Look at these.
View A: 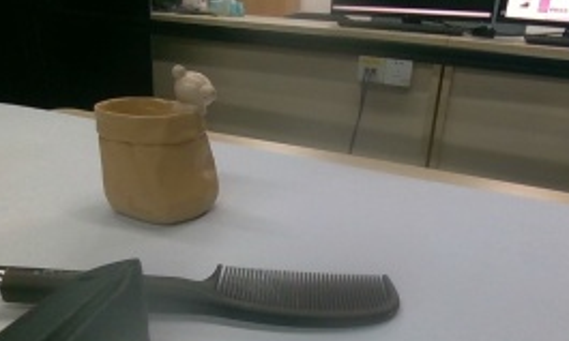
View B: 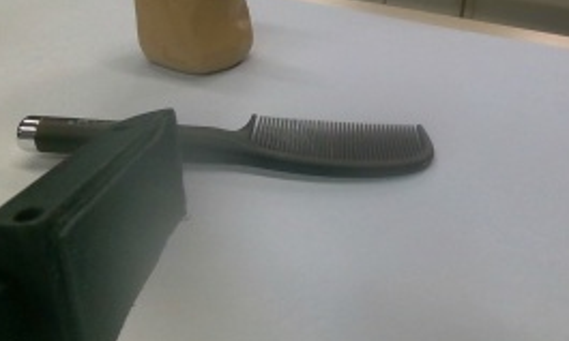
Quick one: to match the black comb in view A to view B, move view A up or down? Up
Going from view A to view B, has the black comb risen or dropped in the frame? Risen
